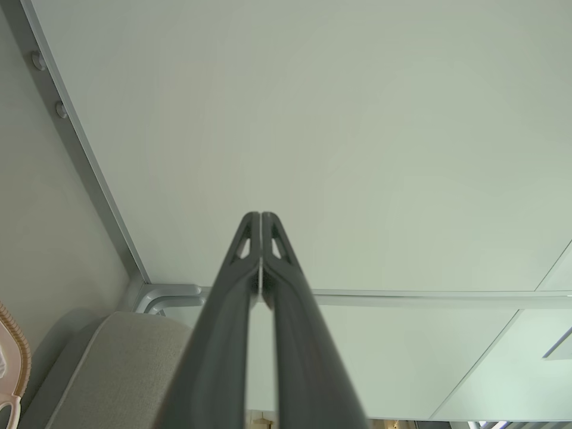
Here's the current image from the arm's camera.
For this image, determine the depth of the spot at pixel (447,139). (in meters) 0.581 meters
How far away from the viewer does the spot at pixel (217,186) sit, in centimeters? 66.6 centimeters
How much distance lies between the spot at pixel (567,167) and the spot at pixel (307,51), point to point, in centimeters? 57.1 centimeters
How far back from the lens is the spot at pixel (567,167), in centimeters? 61.2 centimeters
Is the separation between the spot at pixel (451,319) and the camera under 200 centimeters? Yes
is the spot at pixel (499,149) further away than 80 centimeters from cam No
